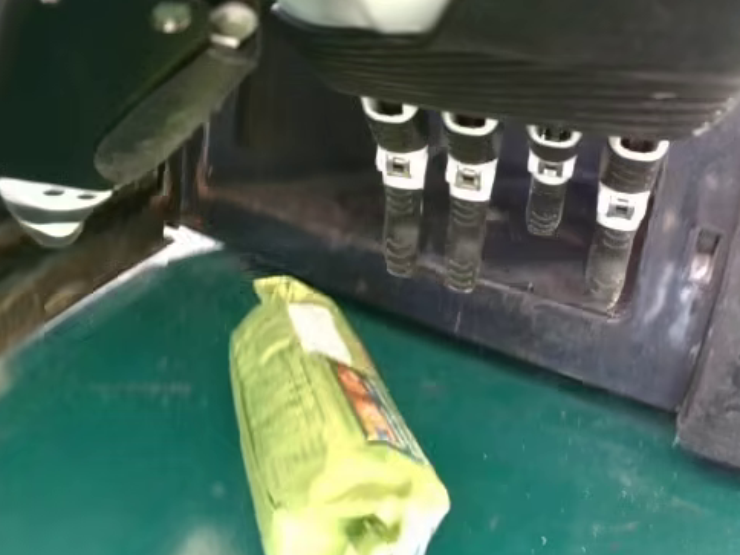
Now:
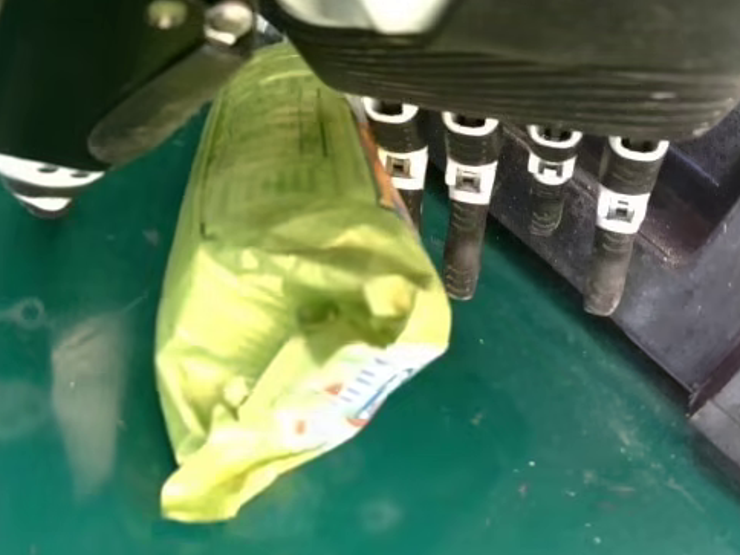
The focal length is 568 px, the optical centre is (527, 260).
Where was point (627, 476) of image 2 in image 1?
[632, 513]
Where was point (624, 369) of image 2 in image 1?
[618, 416]
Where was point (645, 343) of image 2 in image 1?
[626, 390]
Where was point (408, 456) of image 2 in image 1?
out of view
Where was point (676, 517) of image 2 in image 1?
[683, 529]
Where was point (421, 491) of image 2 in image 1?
out of view
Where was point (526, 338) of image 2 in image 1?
[523, 434]
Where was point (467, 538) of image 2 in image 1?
out of view
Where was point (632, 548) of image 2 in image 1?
out of view
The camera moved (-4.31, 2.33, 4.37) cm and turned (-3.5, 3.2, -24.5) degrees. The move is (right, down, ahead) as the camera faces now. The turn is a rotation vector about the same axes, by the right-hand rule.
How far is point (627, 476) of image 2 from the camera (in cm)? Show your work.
In image 1: (632, 513)
Lens distortion: too large to triangulate
Depth ≈ 16.7 cm
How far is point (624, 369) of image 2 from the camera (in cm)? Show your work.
In image 1: (618, 416)
Lens distortion: small
With the camera's turn undone = (618, 416) rotated by (3.5, -3.2, 24.5) degrees = (521, 396)
Shift in x = 521 − 624 = -103 px
Pixels from centre = 521 − 527 = -6 px
Depth = (focal length × move right − pixels from centre × move ahead) / shift = (568 × (-4.31) − (-6) × 4.37) / (-103) = (-2448.08 − (-26.22)) / (-103) = -2421.86 / (-103) = 23.5 cm
